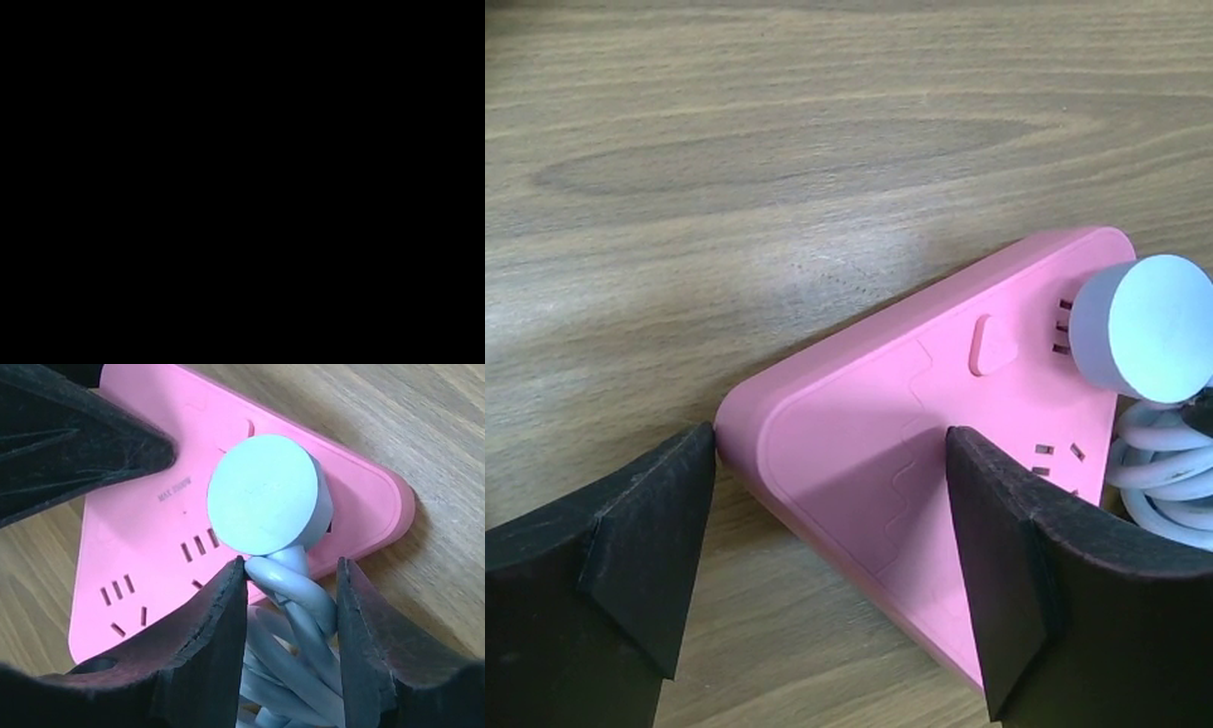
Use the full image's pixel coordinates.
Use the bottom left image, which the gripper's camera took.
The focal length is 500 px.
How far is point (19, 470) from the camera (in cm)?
15.8
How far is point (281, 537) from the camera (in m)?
0.140
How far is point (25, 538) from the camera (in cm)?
27.2
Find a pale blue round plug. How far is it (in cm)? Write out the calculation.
Pixel: (261, 495)
Opposite edges: (209, 520), (324, 475)
Apparent size = √((324 - 209)² + (520 - 475)²) = 123 px
Real size ≈ 3.7 cm
Distance = focal length · real size / apparent size = 500 · 3.7 / 123 = 15.0 cm
